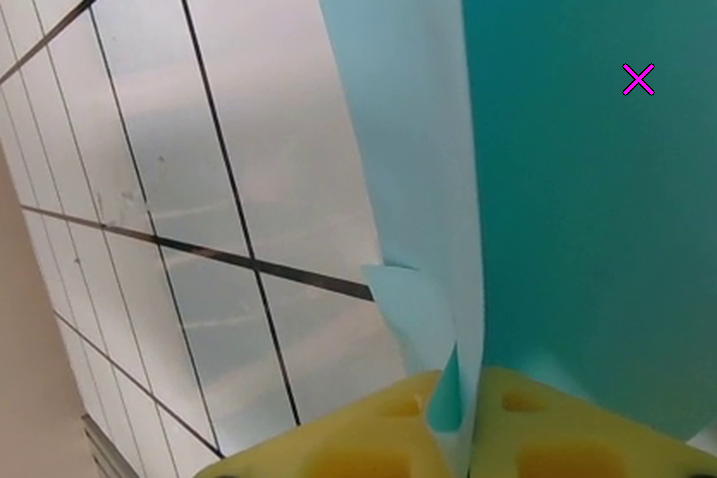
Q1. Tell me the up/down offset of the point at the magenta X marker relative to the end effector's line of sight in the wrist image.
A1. 4.3 centimeters up

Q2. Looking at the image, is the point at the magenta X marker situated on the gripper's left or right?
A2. Right

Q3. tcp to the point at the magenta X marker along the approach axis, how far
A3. About 1.2 centimeters

